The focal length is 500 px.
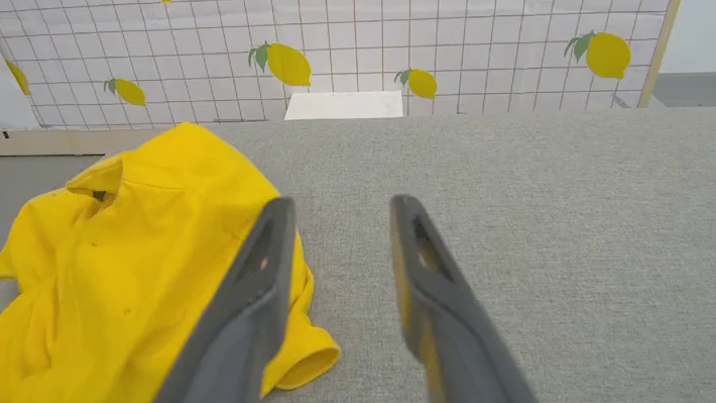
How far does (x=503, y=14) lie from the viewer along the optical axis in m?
0.880

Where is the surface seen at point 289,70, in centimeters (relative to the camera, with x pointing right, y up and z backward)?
(-13.5, 25.9, -95.1)

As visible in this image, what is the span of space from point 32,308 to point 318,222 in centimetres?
17.5

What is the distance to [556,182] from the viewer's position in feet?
1.194

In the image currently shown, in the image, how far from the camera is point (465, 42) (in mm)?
915

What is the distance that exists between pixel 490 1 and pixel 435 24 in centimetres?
10.1

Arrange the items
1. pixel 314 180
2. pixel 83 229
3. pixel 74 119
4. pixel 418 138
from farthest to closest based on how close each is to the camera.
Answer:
pixel 74 119 > pixel 418 138 > pixel 314 180 > pixel 83 229

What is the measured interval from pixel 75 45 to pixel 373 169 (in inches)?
32.52

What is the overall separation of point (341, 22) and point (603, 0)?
0.456 m

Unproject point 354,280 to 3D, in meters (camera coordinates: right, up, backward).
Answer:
(-0.003, -0.047, -0.300)

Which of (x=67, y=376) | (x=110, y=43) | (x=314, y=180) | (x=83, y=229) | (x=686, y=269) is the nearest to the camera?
(x=67, y=376)

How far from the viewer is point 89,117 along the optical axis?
40.20 inches

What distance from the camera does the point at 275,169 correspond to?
1.309ft

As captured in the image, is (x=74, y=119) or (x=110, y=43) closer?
(x=110, y=43)

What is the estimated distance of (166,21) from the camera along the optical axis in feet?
2.911

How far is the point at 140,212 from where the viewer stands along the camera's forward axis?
222 mm

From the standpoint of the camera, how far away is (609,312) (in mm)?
273

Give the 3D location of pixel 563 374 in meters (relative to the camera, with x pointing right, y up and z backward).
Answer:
(0.098, -0.083, -0.248)

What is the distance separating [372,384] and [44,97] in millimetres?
1047

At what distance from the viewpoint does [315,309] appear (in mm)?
284

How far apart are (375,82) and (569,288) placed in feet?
2.427

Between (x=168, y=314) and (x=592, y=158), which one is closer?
(x=168, y=314)

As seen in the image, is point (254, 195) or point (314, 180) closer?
point (254, 195)
